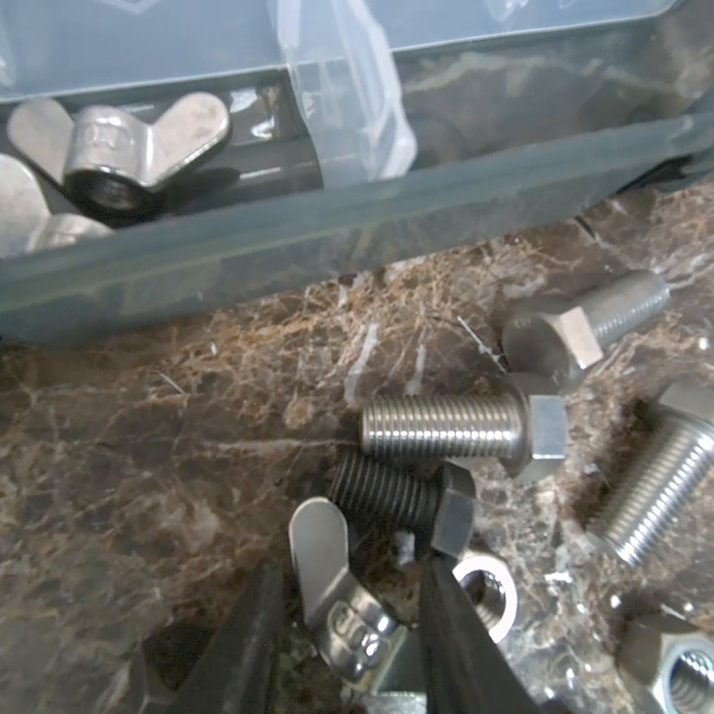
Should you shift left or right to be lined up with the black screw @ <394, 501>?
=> right
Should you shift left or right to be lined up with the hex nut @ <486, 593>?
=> right
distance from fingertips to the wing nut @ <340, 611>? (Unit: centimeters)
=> 0.6 centimeters
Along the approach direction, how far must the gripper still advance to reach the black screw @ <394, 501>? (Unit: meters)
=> 0.009 meters
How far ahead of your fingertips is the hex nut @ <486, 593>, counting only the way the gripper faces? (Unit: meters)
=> 0.007 meters
